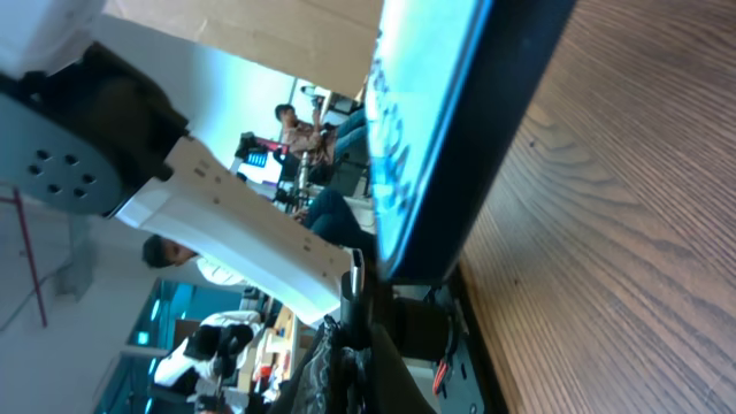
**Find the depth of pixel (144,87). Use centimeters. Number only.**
25.1

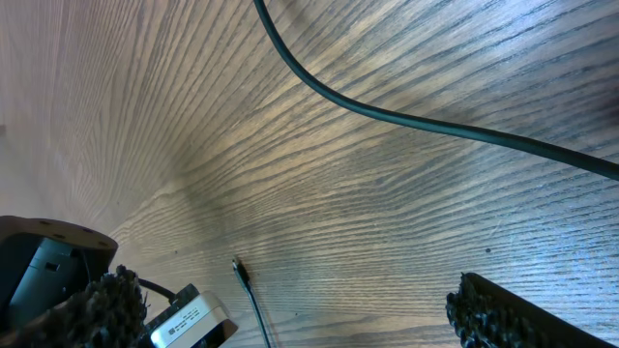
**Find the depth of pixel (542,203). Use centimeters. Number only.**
12.8

